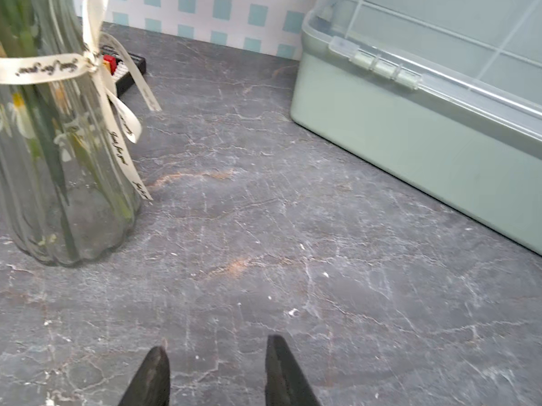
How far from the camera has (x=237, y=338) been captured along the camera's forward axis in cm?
22.9

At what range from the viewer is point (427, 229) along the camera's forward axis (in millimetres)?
349

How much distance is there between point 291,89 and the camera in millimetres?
463

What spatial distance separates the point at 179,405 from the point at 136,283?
0.087 metres

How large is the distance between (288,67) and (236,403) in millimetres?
448

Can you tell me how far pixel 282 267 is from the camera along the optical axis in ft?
0.905

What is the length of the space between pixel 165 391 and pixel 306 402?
0.040 m

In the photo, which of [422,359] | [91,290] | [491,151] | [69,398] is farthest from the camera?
[491,151]

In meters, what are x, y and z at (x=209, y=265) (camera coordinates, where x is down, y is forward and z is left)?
(0.050, 0.258, 0.054)

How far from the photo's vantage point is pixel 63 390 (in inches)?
6.95

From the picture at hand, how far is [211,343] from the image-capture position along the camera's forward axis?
0.221 m

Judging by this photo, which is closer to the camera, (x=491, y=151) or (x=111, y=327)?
(x=111, y=327)

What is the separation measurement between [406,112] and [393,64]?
1.85 inches

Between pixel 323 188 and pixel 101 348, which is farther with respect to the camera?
pixel 323 188

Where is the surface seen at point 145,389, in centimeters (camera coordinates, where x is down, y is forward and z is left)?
(4.2, 6.9, 3.0)

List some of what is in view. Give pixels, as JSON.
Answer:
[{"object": "clear ribbed vase", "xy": [46, 145]}]

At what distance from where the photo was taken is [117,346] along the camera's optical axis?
20.1 centimetres

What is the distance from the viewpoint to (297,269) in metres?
0.279
